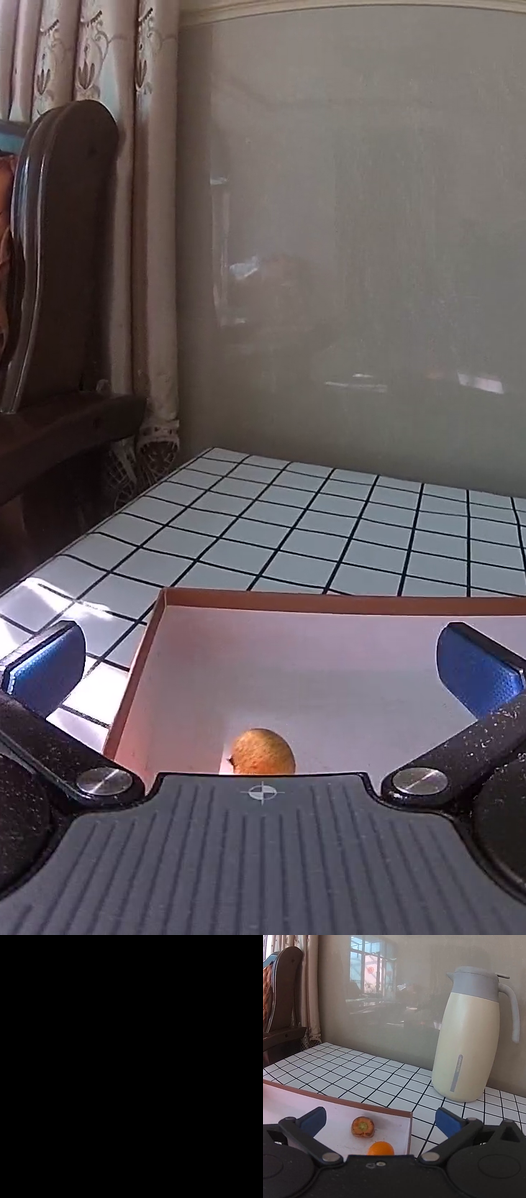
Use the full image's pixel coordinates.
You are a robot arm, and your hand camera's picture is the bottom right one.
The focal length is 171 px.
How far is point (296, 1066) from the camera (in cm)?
44.2
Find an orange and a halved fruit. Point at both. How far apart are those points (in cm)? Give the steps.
Orange: at (381, 1148), depth ≈ 19.4 cm
Halved fruit: at (363, 1127), depth ≈ 23.5 cm
Gap in the image plane ≈ 3.0 cm
Depth gap = 23.5 − 19.4 = 4.1 cm
Total distance = √(gap in the image plane² + depth gap²) = √(3.0² + 4.1²) = 5.1 cm
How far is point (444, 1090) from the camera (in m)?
0.335
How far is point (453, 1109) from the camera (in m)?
0.311
